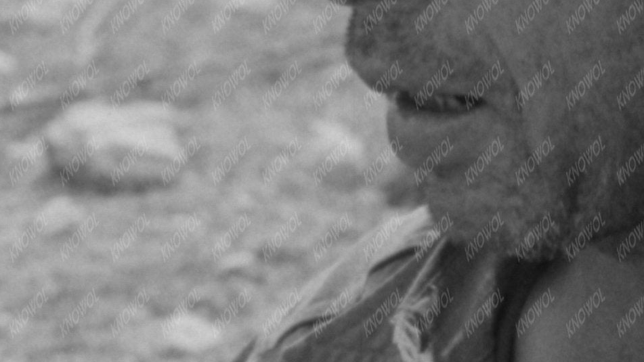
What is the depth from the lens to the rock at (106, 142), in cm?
629.7
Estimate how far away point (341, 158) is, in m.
6.215
